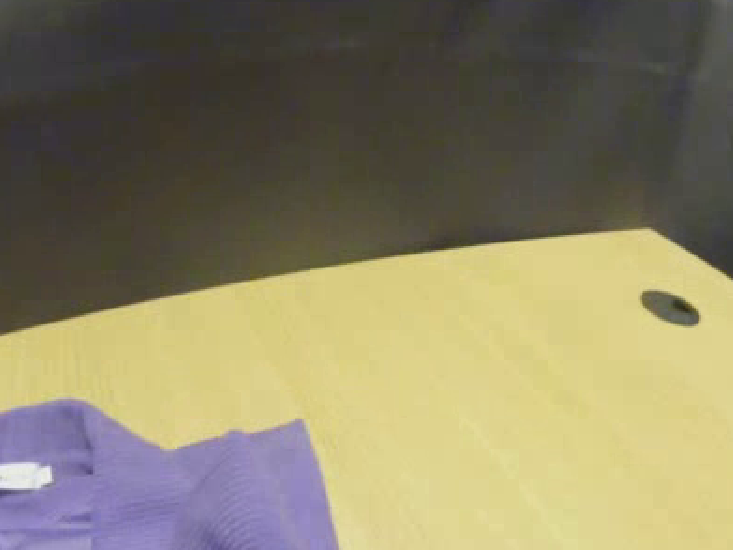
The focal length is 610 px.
### Is point 474,2 in excess of 20 centimeters from the lens?
yes

### Compute the depth of point 187,412 in camera coordinates.
approximately 32.7 centimeters

### By what amount is point 446,355 deeper than point 334,450?
approximately 9.1 centimeters

### How far does the camera sit from point 719,200?
approximately 72.2 centimeters

### What's the distance to point 569,396 from the camera position?
approximately 35.7 centimeters

### What is the direct line distance between point 187,412 and point 569,396?
approximately 23.7 centimeters

